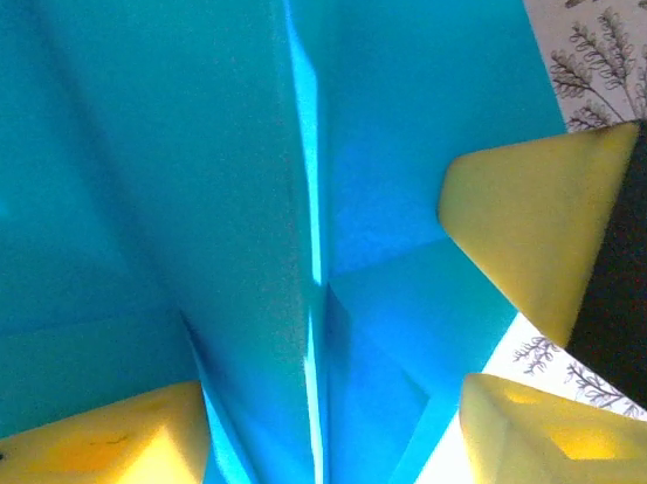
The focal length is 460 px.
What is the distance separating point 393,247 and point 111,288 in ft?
0.185

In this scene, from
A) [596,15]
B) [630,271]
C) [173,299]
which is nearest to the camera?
[630,271]

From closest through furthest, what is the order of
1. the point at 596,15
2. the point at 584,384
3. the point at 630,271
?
the point at 630,271, the point at 596,15, the point at 584,384

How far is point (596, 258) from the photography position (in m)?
0.067

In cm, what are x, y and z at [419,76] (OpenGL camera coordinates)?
(2.0, 3.4, -9.2)

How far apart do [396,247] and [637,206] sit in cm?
4.6

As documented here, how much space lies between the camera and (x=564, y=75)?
12.2 centimetres

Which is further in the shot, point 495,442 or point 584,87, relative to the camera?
point 584,87

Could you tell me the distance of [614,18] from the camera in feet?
0.404

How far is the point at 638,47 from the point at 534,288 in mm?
100

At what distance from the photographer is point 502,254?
0.080m

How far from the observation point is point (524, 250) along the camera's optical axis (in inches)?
2.98

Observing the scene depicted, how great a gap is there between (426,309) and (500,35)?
0.059m

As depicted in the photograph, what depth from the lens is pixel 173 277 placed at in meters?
0.084

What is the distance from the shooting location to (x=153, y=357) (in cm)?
8.6

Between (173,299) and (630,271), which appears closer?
(630,271)

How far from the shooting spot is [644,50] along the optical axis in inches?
5.05

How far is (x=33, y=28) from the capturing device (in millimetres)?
70

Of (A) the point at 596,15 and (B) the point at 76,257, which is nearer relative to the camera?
(B) the point at 76,257

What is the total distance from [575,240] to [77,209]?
8.0 centimetres

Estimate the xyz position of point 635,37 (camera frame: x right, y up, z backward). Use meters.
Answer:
(0.089, 0.058, -0.126)

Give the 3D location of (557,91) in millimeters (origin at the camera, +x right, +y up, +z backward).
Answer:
(64, 41, -122)

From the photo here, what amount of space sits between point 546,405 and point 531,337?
0.065m
